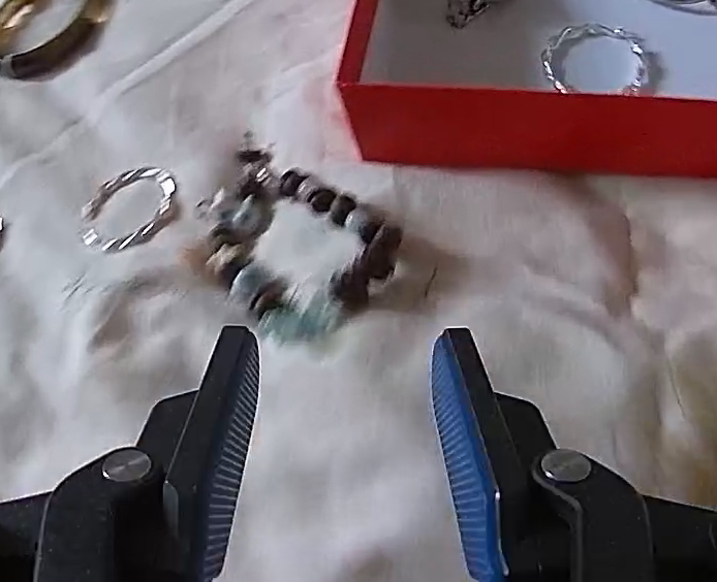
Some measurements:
**Question:** Next: pixel x=696, y=374 or pixel x=255, y=193, which is closer to the camera?
**Answer:** Pixel x=696, y=374

**Question:** In this picture, how far from the camera is pixel x=714, y=323?
**Answer:** 163 mm

**Question:** What's the camera depth reading for pixel x=315, y=379?
**Answer:** 173 mm

**Question:** In terms of distance from the camera, does pixel x=661, y=421 exceed pixel x=3, y=19? Write 1 for yes and 0 for no.
**Answer:** 0

**Question:** Can you measure pixel x=696, y=374 to pixel x=315, y=379?
**Answer:** 103 mm

**Question:** how far away is pixel x=333, y=230 from the camera in this shot
**Answer:** 197 mm

**Question:** Next, the distance between pixel x=3, y=19 and pixel x=661, y=421.
**Answer:** 365 mm

